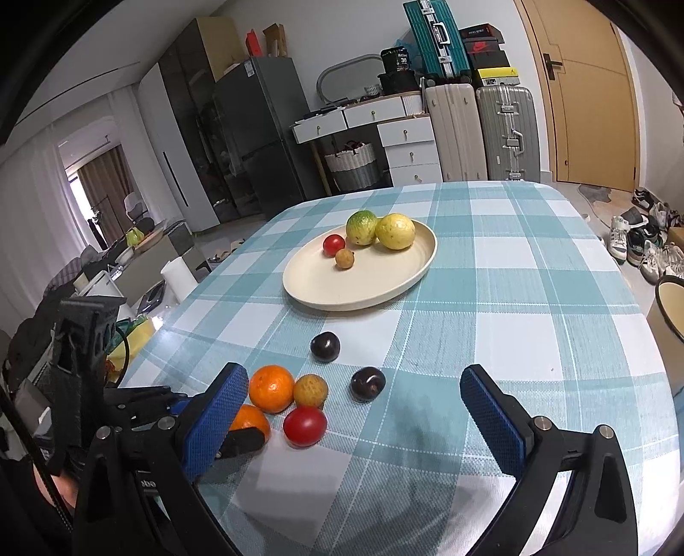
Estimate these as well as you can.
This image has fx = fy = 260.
Input: Give me the range from the camera to the spot at (490, 368). Answer in a sentence.
Output: The spot at (490, 368) has a depth from the camera of 18 centimetres.
Input: How far away from the viewer does the spot at (143, 306) sit? Answer in a sentence.
Output: Along the camera's viewing axis, the spot at (143, 306) is 73 centimetres out.
Input: If I'm looking through this camera, how far away is the spot at (338, 156)? Answer in a sentence.
Output: Relative to the camera, the spot at (338, 156) sits at a depth of 161 centimetres.
Input: Depth estimate for the spot at (266, 502), please. Answer in a sentence.
Output: The range from the camera to the spot at (266, 502) is 14 centimetres.
Input: What's the depth to the spot at (487, 238)? Answer in a sentence.
Output: From where the picture was taken, the spot at (487, 238) is about 32 centimetres away.
Input: what depth is the spot at (517, 208) at
Answer in a sentence.
Output: The z-distance from the camera to the spot at (517, 208) is 36 centimetres.
Input: What's the z-distance of the spot at (490, 186) from the camera? Answer in a sentence.
Output: The distance from the camera to the spot at (490, 186) is 46 centimetres.
